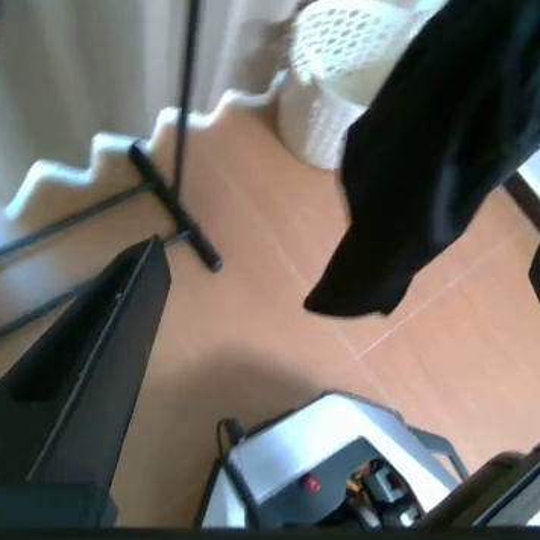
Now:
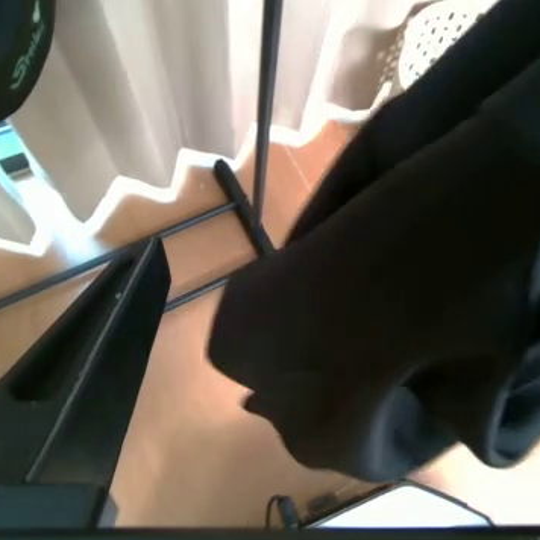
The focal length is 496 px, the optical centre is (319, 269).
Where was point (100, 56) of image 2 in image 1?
[27, 44]
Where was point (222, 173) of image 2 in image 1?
[136, 155]
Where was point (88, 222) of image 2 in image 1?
[9, 207]
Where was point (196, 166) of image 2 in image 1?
[110, 149]
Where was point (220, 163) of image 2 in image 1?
[134, 146]
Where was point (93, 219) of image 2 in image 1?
[13, 204]
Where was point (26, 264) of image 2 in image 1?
out of view
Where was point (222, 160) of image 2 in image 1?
[135, 143]
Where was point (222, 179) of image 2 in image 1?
[137, 161]
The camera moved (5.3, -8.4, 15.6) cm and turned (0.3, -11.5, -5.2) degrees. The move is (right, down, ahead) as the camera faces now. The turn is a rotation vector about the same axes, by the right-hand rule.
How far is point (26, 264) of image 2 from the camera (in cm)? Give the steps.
Match in image 1: out of view, so can't triangulate
Estimated depth: about 108.1 cm
